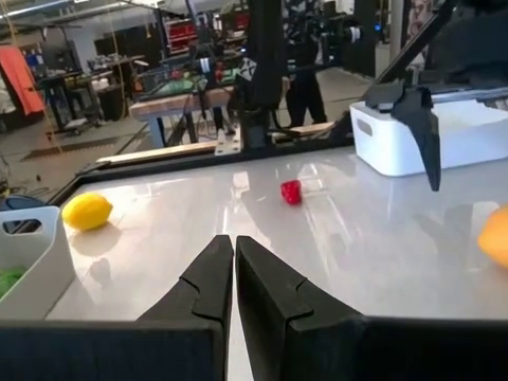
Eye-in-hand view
Query: Would shoving the yellow lemon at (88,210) leftward bring it closer to the middle of the picture?
Result: no
Query: Which way, left or right, should the yellow lemon be pushed, as seen from the camera, to bring it to the middle of the picture?
Result: right
